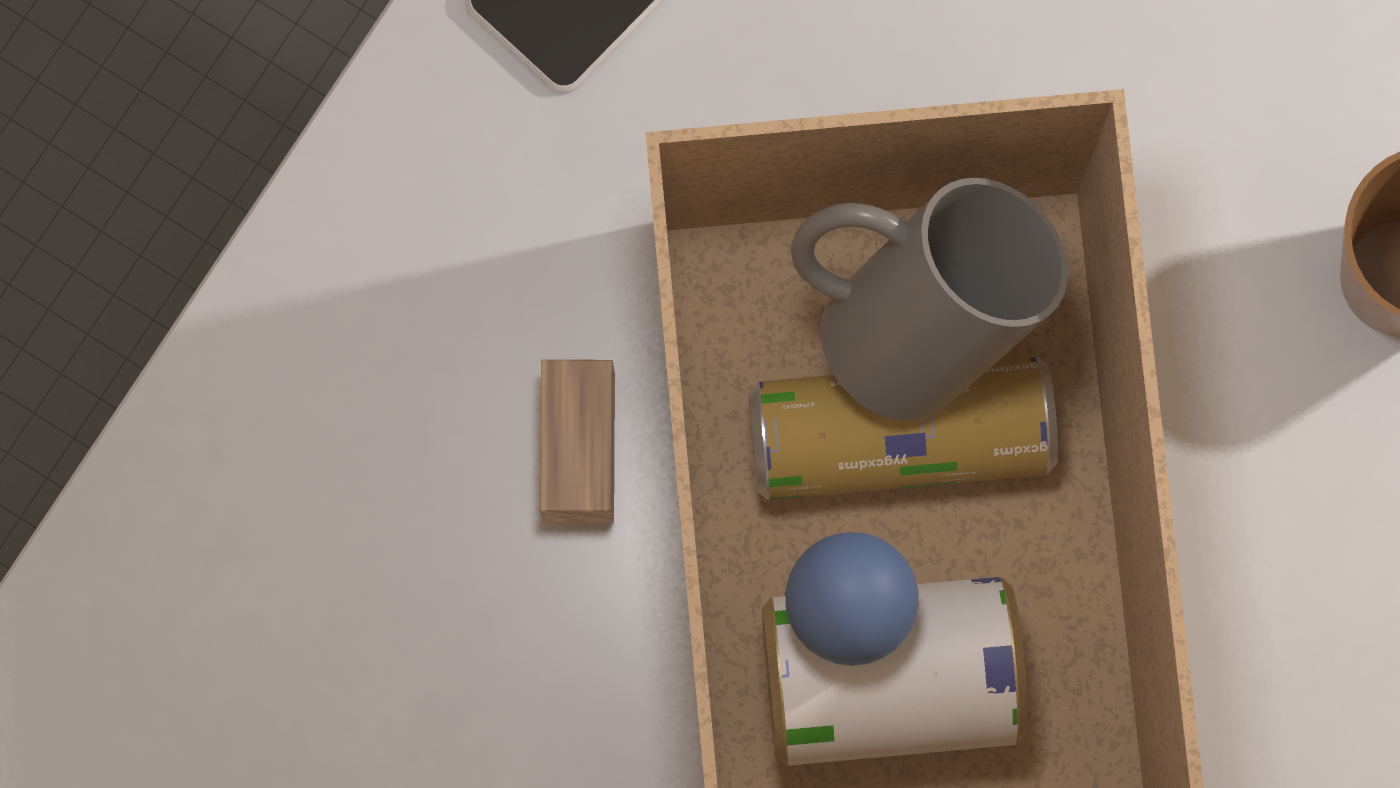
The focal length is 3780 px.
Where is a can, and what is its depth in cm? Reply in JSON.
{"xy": [906, 689], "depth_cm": 162.4}
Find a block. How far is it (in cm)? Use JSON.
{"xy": [577, 440], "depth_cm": 168.5}
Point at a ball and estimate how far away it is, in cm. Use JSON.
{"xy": [851, 598], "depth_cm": 157.8}
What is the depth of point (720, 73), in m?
1.750
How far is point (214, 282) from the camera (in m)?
1.735
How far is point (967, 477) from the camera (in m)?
1.680
